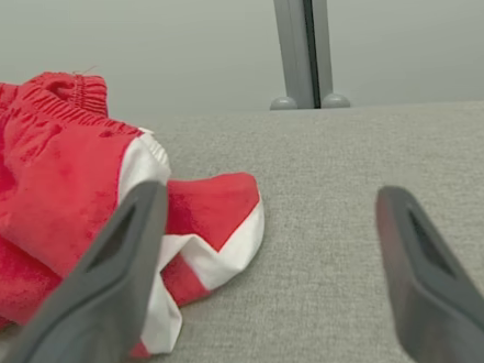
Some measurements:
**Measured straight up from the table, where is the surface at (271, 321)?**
0.0 inches.

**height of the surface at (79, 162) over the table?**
3.2 inches.

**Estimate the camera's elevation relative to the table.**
7.1 inches.

